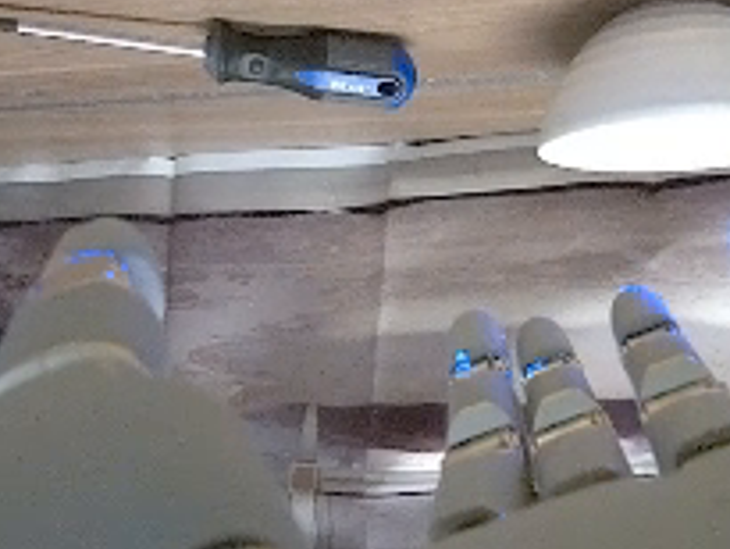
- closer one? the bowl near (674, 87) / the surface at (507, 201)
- It looks like the bowl near (674, 87) is nearer.
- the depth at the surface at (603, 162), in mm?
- 441 mm, roughly.
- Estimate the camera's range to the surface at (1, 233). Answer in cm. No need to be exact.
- The surface at (1, 233) sits about 86 cm away.
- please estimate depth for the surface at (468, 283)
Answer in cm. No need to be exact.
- I'd estimate 66 cm.
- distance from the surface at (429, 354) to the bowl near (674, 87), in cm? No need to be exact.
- Around 35 cm.
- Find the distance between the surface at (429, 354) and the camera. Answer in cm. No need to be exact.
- Depth: 65 cm.
